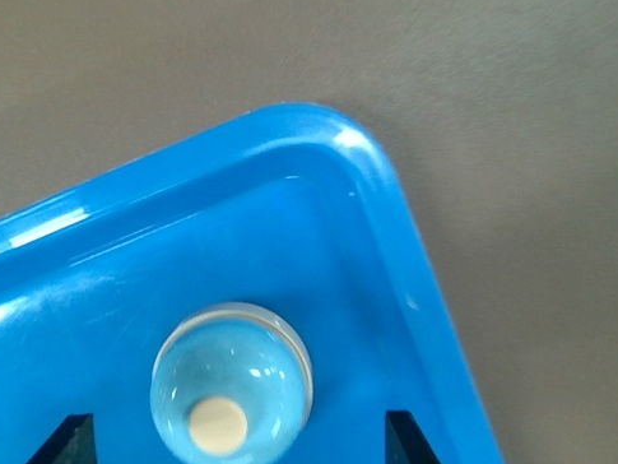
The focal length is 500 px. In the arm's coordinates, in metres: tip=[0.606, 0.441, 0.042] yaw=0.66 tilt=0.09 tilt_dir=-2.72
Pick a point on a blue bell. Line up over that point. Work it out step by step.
Blue bell: at (231, 406)
Where the gripper would land: (240, 417)
Offset right in the image ≈ -0.003 m
Offset up in the image ≈ 0.005 m
Image right, in the arm's axes = (cos(yaw), sin(yaw)) = (cos(0.66), sin(0.66)) = (0.790, 0.613)
Image up, in the arm's axes = (-sin(yaw), cos(yaw)) = (-0.613, 0.790)
Move = offset right × image right + offset up × image up = -0.003 × (0.790, 0.613) + 0.005 × (-0.613, 0.790) = (-0.005, 0.002) m
Target = tip + move = (0.606, 0.441) + (-0.005, 0.002) = (0.601, 0.443) m
Length of the move = √((-0.005)² + 0.002²) = 0.005 m
Lined up before the move (within 0.02 m)? 0.005 < 0.02, so yes
